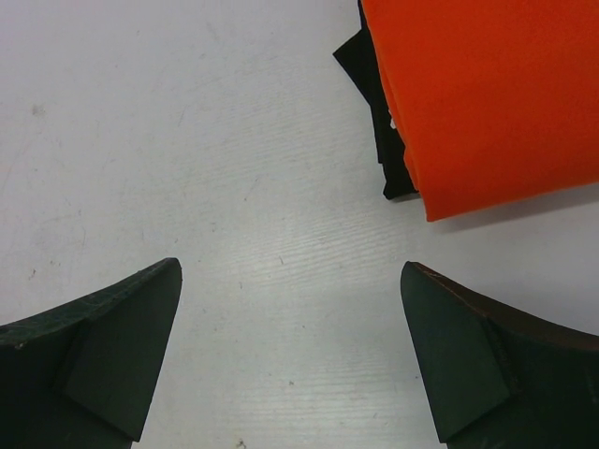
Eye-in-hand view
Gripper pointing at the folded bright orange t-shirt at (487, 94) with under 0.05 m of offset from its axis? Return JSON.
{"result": false}
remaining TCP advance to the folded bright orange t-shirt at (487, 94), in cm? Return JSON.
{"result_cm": 10.2}
